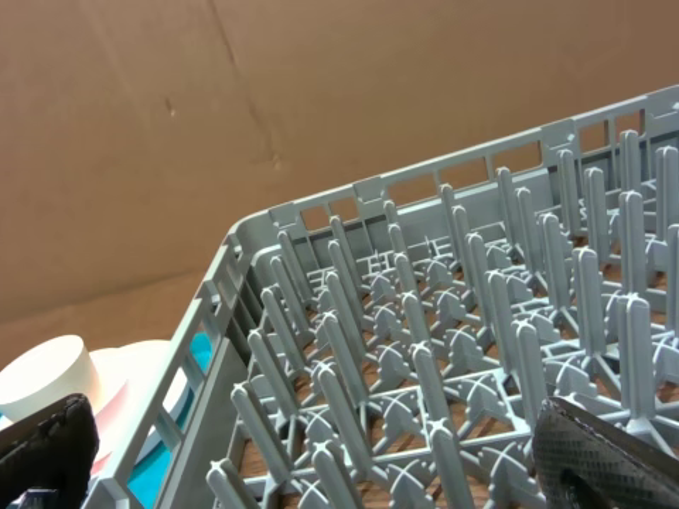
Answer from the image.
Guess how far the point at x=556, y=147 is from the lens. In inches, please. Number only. 17.7
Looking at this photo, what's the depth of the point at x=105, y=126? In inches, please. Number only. 23.1
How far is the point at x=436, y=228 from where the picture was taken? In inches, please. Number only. 18.9
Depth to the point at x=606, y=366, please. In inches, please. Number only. 11.5
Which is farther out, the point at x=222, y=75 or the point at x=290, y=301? point at x=222, y=75
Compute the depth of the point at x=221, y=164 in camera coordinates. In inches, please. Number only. 23.7
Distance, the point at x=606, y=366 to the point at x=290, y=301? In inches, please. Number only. 9.7
